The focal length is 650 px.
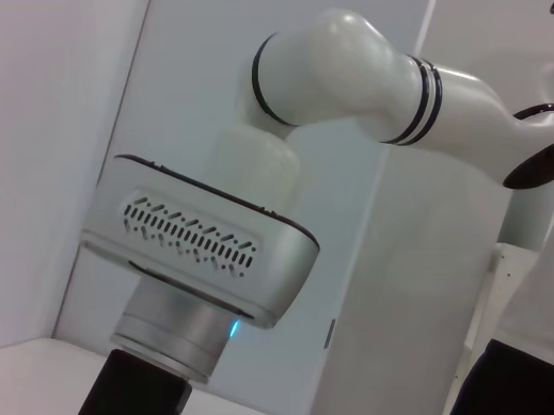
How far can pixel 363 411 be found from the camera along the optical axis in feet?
6.529

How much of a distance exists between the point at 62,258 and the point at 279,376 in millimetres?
358

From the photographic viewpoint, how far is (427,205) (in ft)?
6.526

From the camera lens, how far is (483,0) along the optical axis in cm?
189.3

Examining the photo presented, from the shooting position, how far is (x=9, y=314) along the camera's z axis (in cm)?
83.8

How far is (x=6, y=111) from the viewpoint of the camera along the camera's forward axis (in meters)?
0.732

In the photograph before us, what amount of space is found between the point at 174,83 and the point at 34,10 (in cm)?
27.0

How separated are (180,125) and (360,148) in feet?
0.875

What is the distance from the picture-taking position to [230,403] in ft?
2.973

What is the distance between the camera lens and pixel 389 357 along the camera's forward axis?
1.990 meters

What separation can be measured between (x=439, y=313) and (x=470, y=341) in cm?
13.1

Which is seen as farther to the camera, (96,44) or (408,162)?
(408,162)

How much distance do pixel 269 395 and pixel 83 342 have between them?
28.7cm

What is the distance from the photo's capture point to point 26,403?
2.254 ft

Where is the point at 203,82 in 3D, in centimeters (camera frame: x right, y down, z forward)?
(-10.9, -18.5, 96.7)

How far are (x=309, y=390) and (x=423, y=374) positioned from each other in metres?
1.160

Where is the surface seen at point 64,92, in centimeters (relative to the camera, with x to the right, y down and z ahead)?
(-27.1, -14.7, 83.4)

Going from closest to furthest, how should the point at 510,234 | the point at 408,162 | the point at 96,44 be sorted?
the point at 96,44, the point at 408,162, the point at 510,234

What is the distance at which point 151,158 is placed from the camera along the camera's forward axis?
97.4 centimetres

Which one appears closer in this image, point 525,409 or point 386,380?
point 525,409

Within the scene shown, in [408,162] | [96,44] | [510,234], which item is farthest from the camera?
[510,234]

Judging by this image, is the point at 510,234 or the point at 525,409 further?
the point at 510,234

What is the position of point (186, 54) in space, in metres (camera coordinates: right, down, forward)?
(-0.135, -0.227, 0.972)
